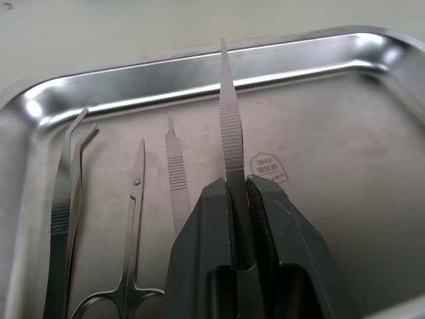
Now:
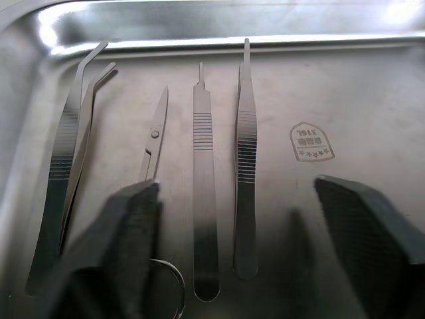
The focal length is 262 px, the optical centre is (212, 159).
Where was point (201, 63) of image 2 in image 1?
[170, 113]
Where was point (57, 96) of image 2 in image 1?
[49, 159]
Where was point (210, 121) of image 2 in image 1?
[182, 163]
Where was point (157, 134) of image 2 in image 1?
[139, 181]
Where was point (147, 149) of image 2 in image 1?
[131, 196]
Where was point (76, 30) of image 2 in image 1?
[59, 101]
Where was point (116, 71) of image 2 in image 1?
[98, 130]
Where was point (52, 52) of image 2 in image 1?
[41, 123]
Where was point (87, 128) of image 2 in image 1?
[78, 184]
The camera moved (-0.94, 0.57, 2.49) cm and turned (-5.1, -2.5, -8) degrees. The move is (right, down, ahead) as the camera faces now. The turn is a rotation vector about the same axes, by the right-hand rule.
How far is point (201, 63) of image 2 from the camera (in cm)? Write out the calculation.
Match in image 1: (170, 113)
Lens distortion: small
Corrected for the turn = (170, 113) rotated by (5.1, 2.5, 8) degrees = (189, 84)
Shift in y = 84 - 63 = 21 px
Pixels from centre = 84 - 159 = -75 px
Depth = (focal length × move down - pixels from centre × move ahead) / shift = (262 × 0.57 - (-75) × 2.49) / 21 = (149.34 - (-186.75)) / 21 = 336.09 / 21 = 16.0 cm
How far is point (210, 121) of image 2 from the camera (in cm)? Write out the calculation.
Match in image 1: (182, 163)
Lens distortion: small
Corrected for the turn = (182, 163) rotated by (5.1, 2.5, 8) degrees = (195, 136)
Shift in x = 195 - 210 = -15 px
Pixels from centre = 195 - 212 = -17 px
Depth = (focal length × move right - pixels from centre × move ahead) / shift = (262 × (-0.94) - (-17) × 2.49) / (-15) = (-246.28 - (-42.33)) / (-15) = -203.95 / (-15) = 13.6 cm
